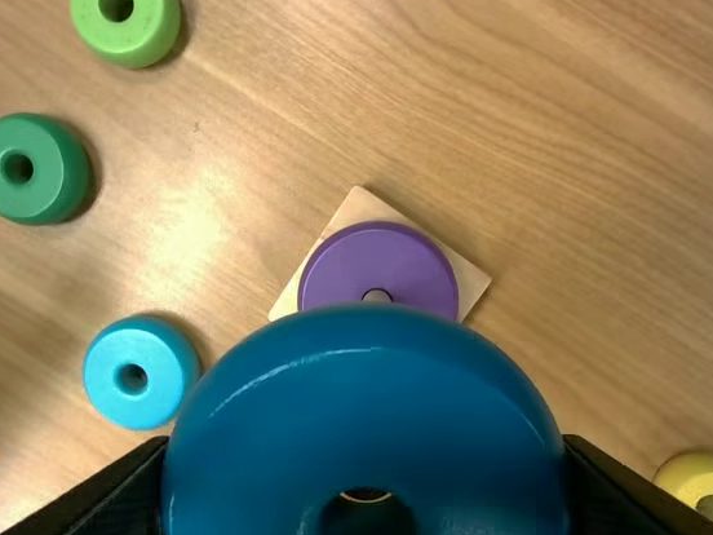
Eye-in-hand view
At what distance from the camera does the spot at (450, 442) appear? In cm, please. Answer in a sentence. The estimated depth of the spot at (450, 442) from the camera is 7.8 cm.
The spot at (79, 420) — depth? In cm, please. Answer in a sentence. From where the picture was taken, the spot at (79, 420) is about 29.5 cm away.
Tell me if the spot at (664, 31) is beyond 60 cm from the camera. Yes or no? No
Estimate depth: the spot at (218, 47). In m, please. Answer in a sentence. The camera is separated from the spot at (218, 47) by 0.266 m.
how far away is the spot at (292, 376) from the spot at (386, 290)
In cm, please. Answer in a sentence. A string stretched from the spot at (386, 290) to the spot at (292, 376) would measure 16.1 cm.
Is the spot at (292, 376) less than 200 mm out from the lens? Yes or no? Yes
